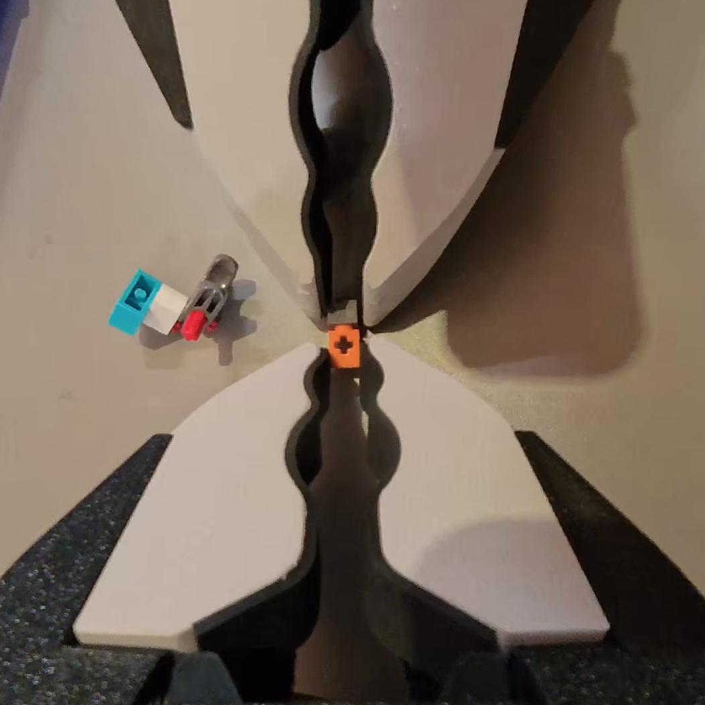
> I want to know how far pixel (413, 277) is from the camera. Measure in meters. Number only.
0.133
> what is distance of pixel (205, 413) to the camera
Measure in meters. Number only.
0.099
> Need the closer of pixel (458, 643) and pixel (202, 344) to the camera.
pixel (458, 643)
> Quick one: depth of pixel (247, 392), in meters? Number only.
0.104
> What's the depth to pixel (261, 386), in meters? Number only.
0.106
> Could you estimate how far pixel (399, 574) is from the camera, in meters? Number only.
0.069
